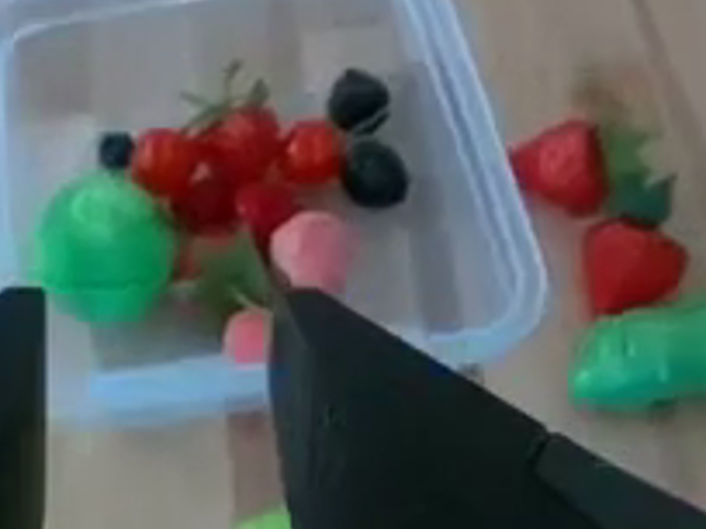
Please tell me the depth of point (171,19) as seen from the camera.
426 mm.
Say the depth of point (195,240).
403 mm.
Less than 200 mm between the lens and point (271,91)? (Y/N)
N.
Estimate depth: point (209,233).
409 mm.
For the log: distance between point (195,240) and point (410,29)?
107 mm.
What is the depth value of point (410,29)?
410 mm.
